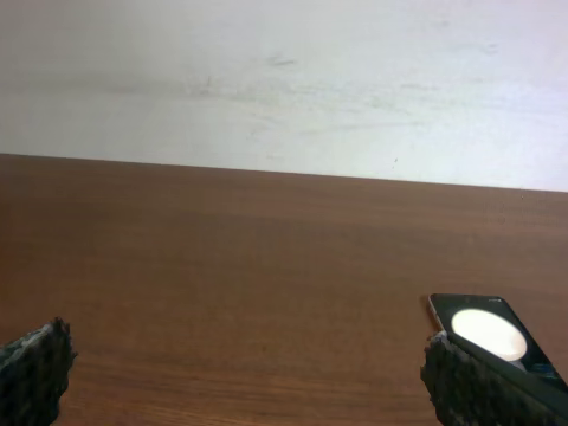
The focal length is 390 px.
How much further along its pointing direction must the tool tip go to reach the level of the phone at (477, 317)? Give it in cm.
19.3 cm
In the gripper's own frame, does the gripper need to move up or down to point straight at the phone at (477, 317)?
Down
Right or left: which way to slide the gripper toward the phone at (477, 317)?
Right
